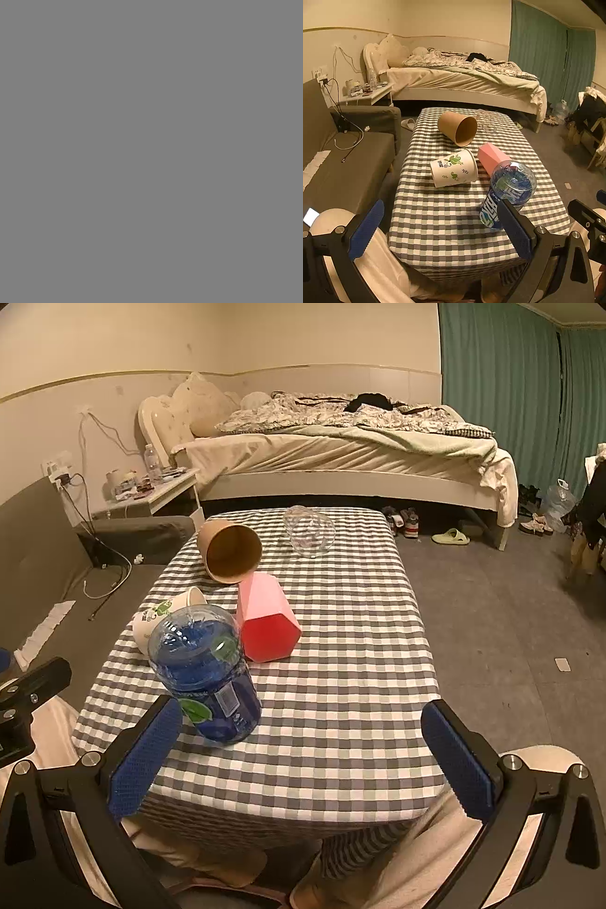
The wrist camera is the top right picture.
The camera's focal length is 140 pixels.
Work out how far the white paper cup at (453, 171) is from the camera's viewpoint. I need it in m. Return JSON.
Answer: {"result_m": 0.260}
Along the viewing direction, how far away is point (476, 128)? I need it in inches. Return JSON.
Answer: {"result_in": 16.2}
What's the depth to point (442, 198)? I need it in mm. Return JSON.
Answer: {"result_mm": 267}
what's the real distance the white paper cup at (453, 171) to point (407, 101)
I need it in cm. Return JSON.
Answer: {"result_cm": 168.2}
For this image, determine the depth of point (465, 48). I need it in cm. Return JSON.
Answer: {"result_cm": 230.2}
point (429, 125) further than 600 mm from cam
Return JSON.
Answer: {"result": false}
